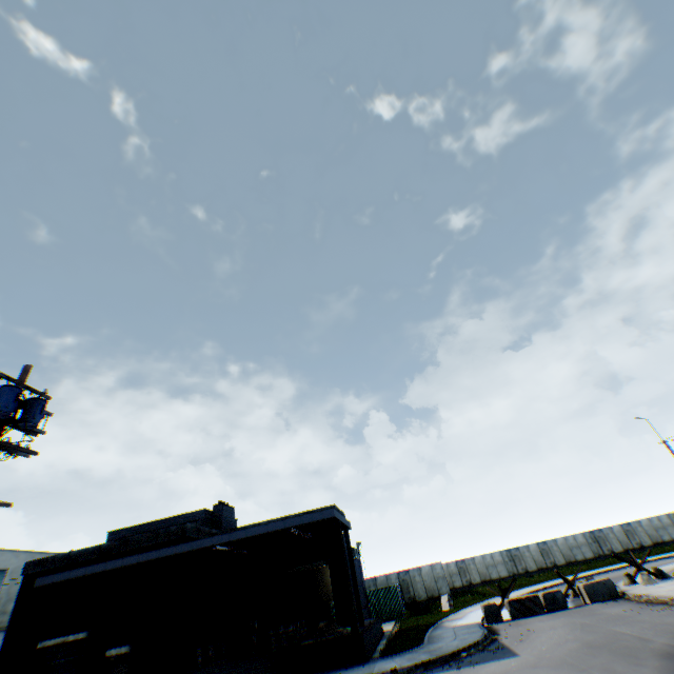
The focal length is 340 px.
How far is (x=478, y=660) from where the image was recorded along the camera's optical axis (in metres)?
11.9

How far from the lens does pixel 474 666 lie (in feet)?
37.2

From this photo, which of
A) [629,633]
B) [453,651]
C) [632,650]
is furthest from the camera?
[453,651]

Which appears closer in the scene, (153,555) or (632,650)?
(632,650)

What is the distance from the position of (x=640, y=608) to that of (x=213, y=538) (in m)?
19.4

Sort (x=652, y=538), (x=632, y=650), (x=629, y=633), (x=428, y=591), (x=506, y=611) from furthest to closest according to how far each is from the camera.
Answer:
(x=652, y=538) → (x=428, y=591) → (x=506, y=611) → (x=629, y=633) → (x=632, y=650)

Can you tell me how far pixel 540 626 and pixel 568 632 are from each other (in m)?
2.66

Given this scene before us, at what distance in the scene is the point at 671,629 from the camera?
1063 cm

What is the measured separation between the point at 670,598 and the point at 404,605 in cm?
2689

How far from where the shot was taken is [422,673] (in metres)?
11.8

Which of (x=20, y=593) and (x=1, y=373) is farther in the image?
(x=20, y=593)

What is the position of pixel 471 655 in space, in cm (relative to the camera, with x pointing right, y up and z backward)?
(508, -1205, -1274)

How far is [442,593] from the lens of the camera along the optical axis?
34344 millimetres

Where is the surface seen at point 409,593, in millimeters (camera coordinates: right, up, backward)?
(7459, -26514, -34844)

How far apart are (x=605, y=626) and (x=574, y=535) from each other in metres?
41.4

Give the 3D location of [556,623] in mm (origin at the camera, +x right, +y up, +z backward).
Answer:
(9682, -12654, -14859)

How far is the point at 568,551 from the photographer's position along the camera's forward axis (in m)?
43.9

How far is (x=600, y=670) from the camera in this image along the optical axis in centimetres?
862

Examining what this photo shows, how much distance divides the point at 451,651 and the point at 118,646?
51.6 ft

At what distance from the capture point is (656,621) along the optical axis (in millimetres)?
11789

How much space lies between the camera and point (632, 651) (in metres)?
9.46

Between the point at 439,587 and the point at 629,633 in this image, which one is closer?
the point at 629,633

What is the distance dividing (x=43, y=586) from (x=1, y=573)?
14746 millimetres
